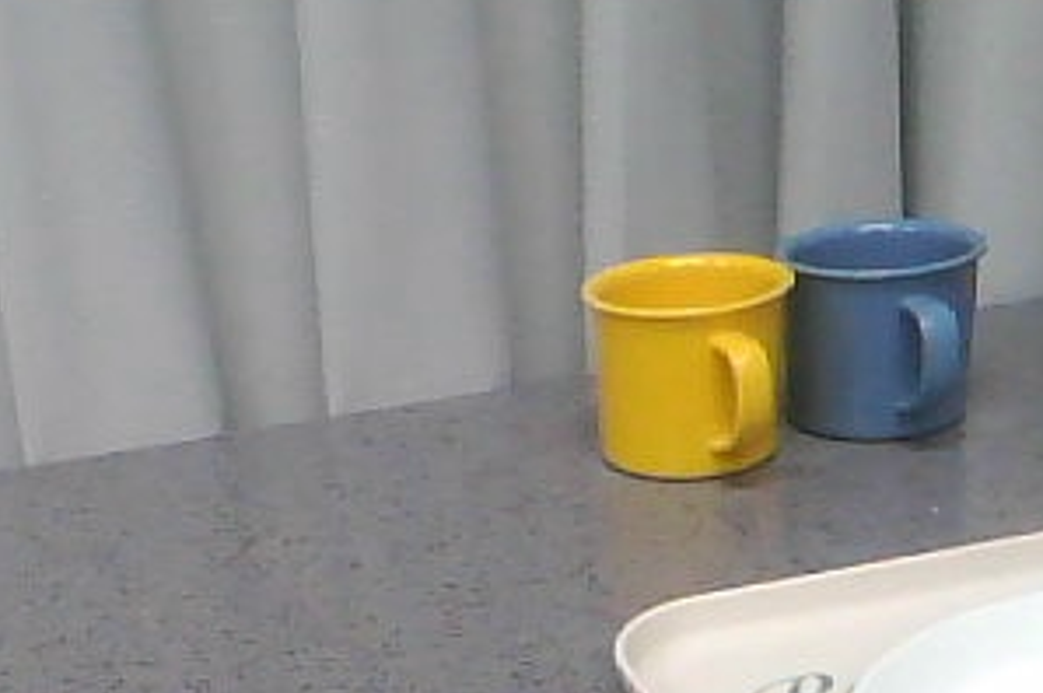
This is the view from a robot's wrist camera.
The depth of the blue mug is 25 inches.
